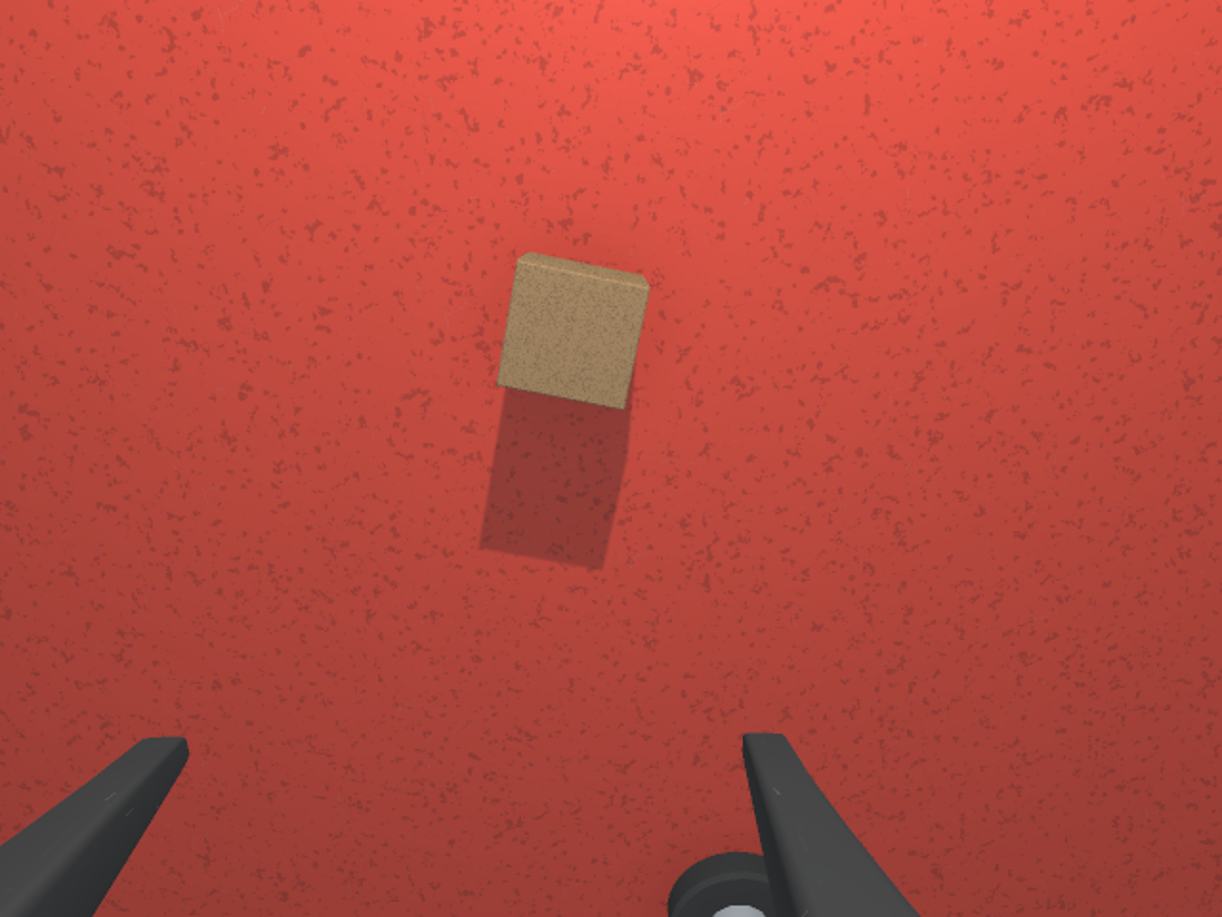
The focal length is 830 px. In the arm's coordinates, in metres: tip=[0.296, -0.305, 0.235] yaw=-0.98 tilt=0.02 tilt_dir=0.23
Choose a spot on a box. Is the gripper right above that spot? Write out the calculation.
Box: at (571, 329)
Where the gripper would land: (559, 358)
Offset right in the image ≈ 0.006 m
Offset up in the image ≈ 0.014 m
Image right, in the arm's axes = (cos(yaw), sin(yaw)) = (cos(-0.98), sin(-0.98)) = (0.557, -0.830)
Image up, in the arm's axes = (-sin(yaw), cos(yaw)) = (0.830, 0.557)
Move = offset right × image right + offset up × image up = 0.006 × (0.557, -0.830) + 0.014 × (0.830, 0.557) = (0.015, 0.003) m
Target = tip + move = (0.296, -0.305) + (0.015, 0.003) = (0.311, -0.302) m
Distance to move = √(0.015² + 0.003²) = 0.015 m
Lined up (within 0.02 m)? 0.015 < 0.02, so yes
